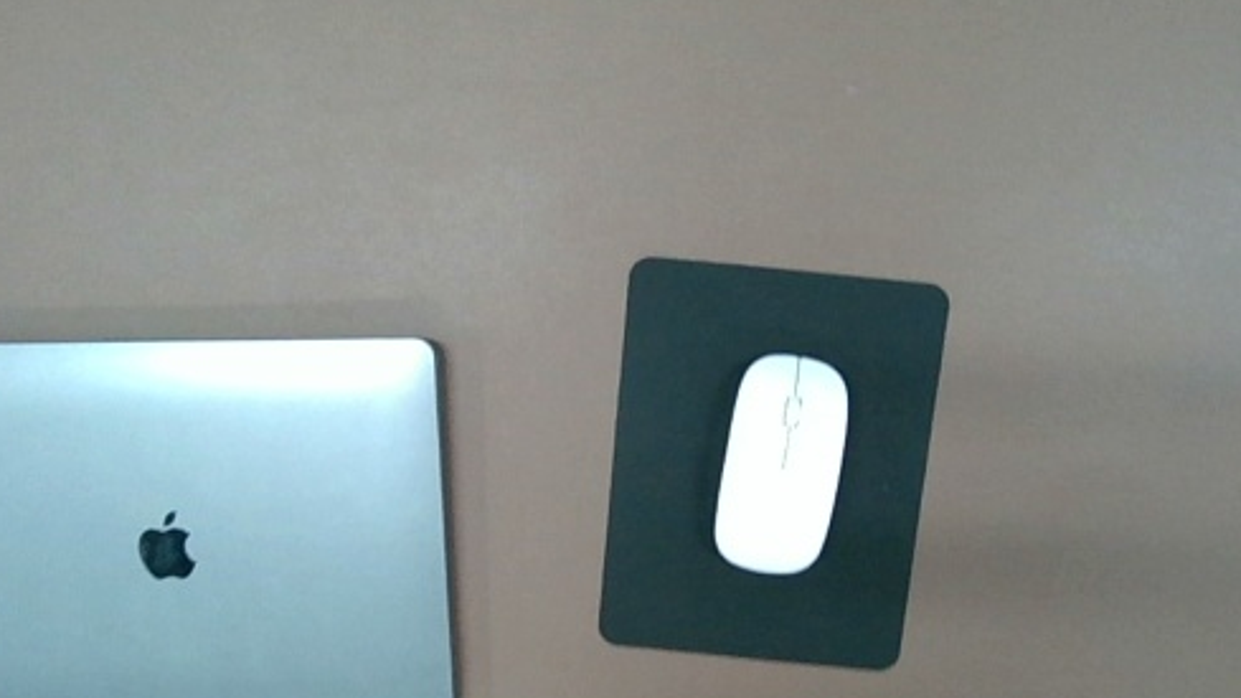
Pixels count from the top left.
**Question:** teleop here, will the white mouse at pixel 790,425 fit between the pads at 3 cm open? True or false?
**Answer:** false

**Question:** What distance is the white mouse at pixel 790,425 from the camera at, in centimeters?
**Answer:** The depth is 49.2 cm.

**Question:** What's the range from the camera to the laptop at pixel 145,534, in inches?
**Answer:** Close to 20.7 in.

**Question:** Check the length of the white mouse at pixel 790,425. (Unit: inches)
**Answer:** around 4.4 in

